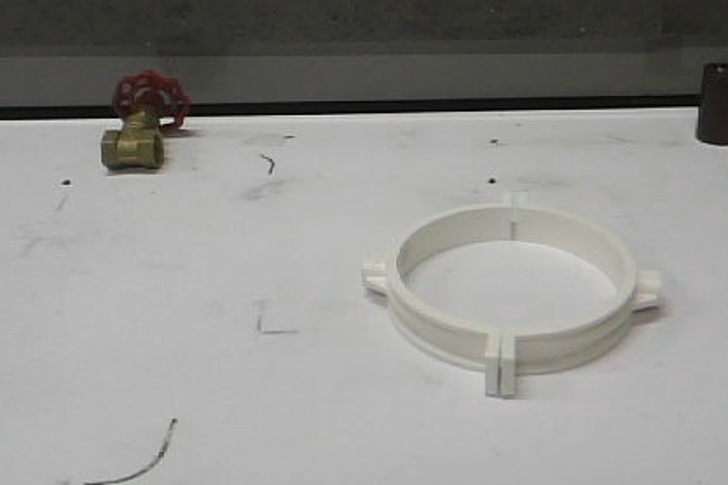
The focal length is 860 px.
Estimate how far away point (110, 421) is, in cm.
35.0
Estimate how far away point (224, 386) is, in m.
0.367
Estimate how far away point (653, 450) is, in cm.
33.0
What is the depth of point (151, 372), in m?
0.378
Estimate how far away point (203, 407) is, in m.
0.355
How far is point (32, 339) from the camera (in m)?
0.401
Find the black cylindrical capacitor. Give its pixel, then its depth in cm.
(723, 88), 57.4 cm
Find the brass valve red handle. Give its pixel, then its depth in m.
(154, 102), 0.599 m
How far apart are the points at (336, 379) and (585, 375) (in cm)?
10.8
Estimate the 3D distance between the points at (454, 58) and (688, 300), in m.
0.301
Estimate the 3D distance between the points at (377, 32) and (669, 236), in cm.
26.8
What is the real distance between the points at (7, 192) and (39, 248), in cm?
9.0
